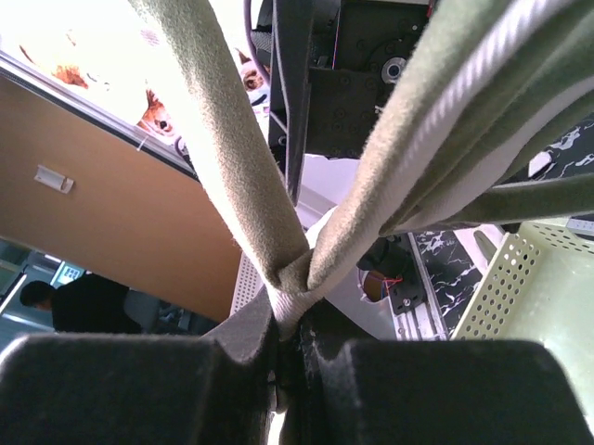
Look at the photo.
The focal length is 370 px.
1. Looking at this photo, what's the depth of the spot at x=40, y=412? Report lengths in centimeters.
The camera is 2.9 cm from the spot at x=40, y=412.
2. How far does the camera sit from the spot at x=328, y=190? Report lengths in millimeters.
975 mm.
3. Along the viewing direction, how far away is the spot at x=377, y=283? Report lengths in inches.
Approximately 29.2 in.
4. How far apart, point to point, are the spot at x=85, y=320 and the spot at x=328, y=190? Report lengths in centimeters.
~218.7 cm
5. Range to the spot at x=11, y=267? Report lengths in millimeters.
3134 mm, roughly.
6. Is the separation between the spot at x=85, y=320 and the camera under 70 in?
No.
